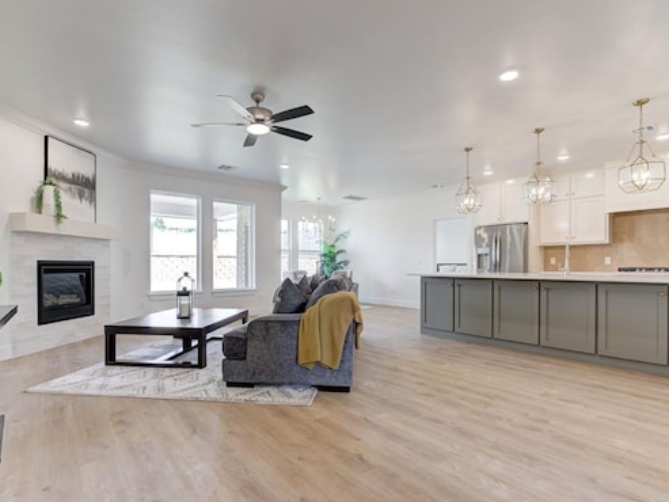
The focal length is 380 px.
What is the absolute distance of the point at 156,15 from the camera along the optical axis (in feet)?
8.36

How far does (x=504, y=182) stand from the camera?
7.33 metres

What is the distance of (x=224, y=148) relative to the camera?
548cm

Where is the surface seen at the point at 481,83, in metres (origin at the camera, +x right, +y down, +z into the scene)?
(1.31, -1.50, 3.50)

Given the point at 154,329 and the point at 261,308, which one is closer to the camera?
the point at 154,329

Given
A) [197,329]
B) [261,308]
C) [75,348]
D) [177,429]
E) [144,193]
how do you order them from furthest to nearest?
[261,308], [144,193], [75,348], [197,329], [177,429]

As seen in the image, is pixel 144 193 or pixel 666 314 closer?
pixel 666 314

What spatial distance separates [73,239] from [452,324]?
5.31m

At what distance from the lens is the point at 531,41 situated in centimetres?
285

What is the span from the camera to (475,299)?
5.20m

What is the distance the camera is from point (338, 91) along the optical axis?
12.0 feet

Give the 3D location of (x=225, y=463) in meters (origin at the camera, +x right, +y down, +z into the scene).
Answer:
(-0.59, 1.16, 2.01)

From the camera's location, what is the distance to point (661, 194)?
5.31 m

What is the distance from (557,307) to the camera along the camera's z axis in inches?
176

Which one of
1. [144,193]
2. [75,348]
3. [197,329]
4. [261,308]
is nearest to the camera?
[197,329]

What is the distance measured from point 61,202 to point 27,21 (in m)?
2.69

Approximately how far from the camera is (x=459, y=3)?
244cm

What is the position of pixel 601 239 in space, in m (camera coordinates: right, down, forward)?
(4.15, -0.17, 6.00)

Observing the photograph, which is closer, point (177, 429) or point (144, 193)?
point (177, 429)

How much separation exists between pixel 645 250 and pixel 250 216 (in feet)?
21.9

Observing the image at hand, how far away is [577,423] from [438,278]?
10.4 feet

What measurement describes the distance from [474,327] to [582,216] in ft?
9.35

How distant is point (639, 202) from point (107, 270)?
7.80m
